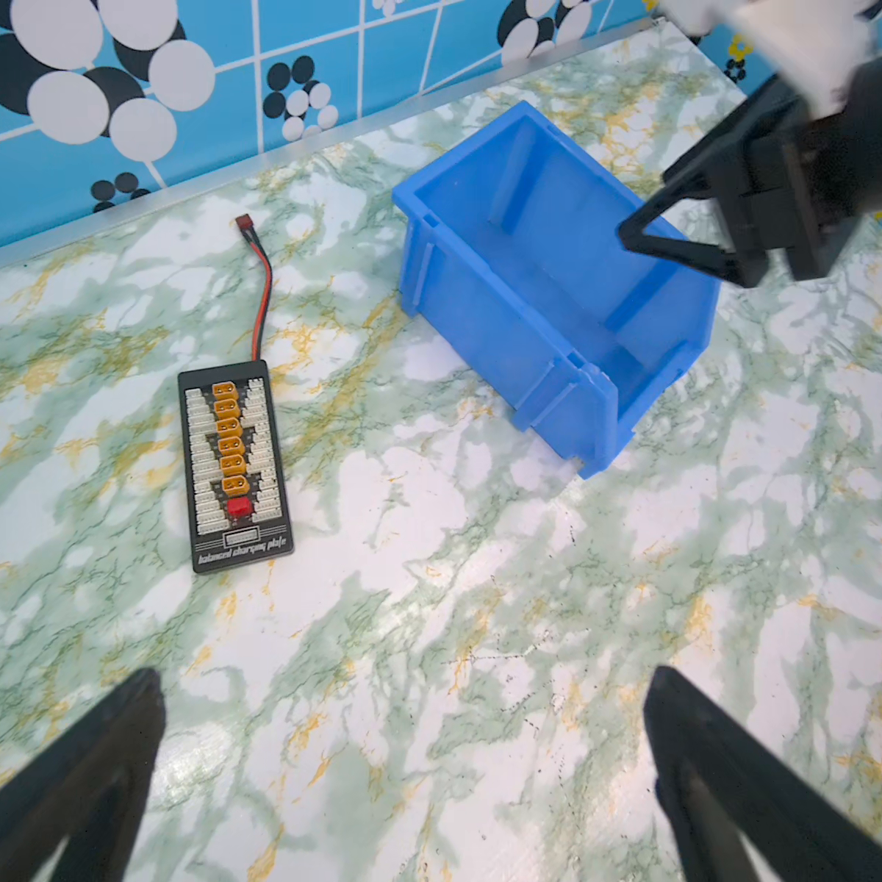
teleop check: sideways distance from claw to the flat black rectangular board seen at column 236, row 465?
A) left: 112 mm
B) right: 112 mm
A
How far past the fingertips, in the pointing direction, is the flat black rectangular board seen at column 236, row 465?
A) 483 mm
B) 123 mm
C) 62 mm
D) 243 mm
D
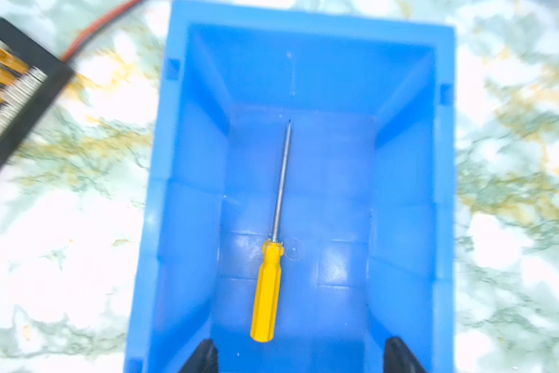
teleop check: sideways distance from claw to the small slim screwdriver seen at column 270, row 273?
left: 9 mm
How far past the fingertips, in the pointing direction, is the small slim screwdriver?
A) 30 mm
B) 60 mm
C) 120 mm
C
